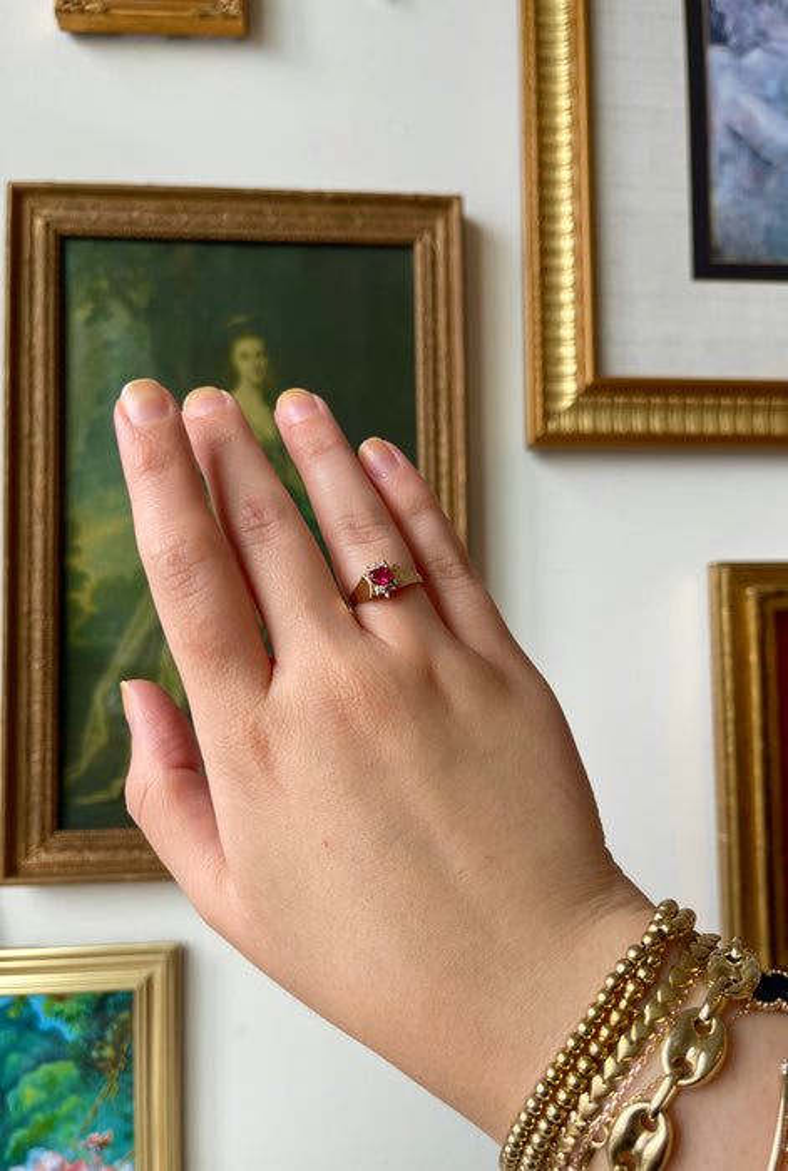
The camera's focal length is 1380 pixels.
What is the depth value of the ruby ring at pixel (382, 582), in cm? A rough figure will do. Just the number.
36
